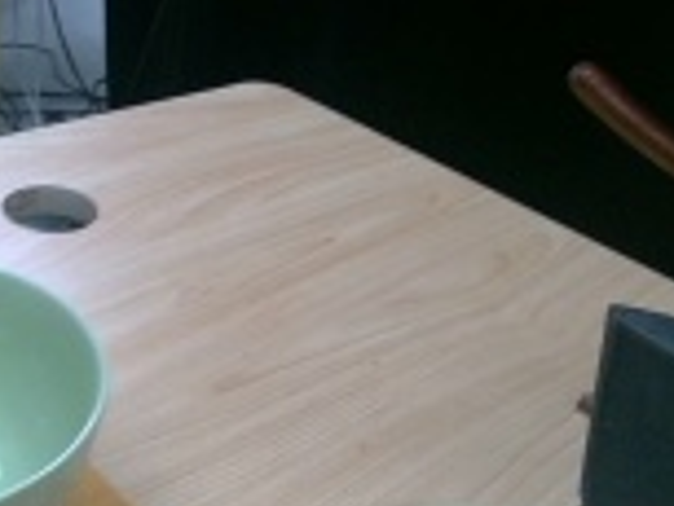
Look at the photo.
<question>I want to know how far the spot at <156, 11> is from the spot at <72, 6>. Measure in m.</question>
<answer>0.65 m</answer>
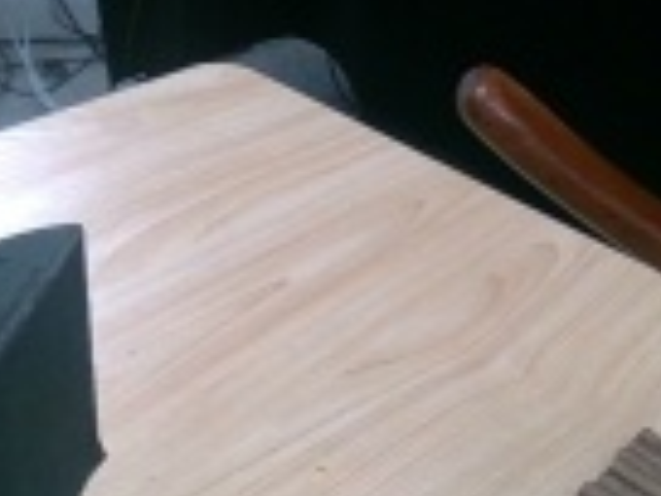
<question>I want to know how far the spot at <595, 337> is from the spot at <366, 284>. Measure in m.</question>
<answer>0.10 m</answer>
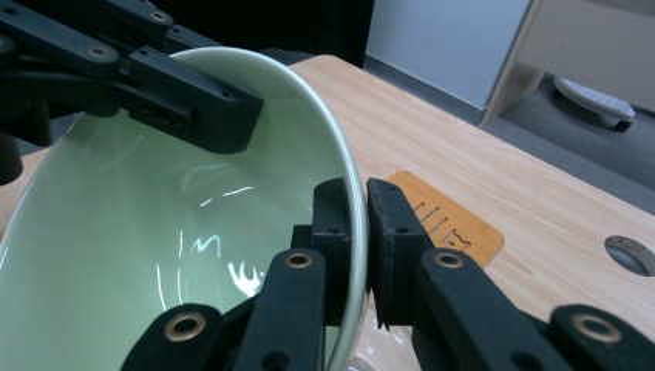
<question>I want to know how far the spot at <305, 186> is from the spot at <533, 107>. Measure in m.</question>
<answer>1.96 m</answer>
